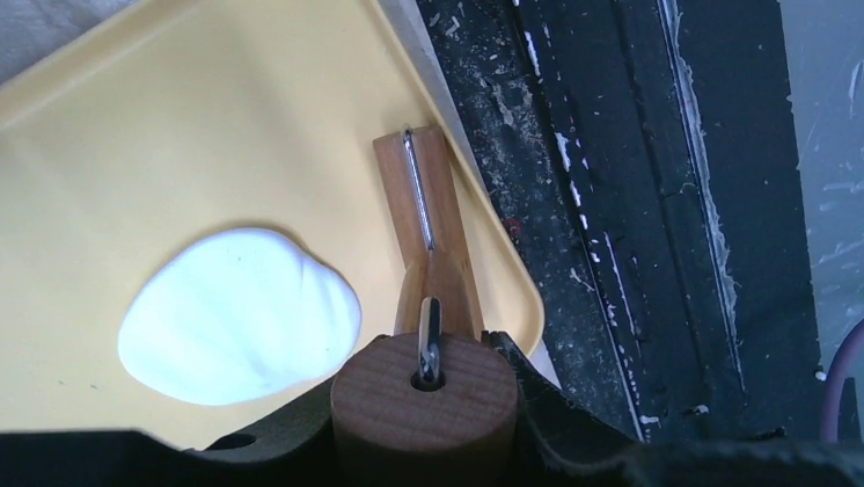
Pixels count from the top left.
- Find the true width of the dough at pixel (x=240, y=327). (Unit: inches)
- 4.4 in
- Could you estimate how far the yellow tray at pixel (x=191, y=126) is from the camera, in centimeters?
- 21.4 cm
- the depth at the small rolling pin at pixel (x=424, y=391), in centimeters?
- 8.8 cm
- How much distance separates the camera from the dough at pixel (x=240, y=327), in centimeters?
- 24.1 cm
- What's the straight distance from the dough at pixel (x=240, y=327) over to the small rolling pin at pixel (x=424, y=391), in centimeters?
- 18.5 cm
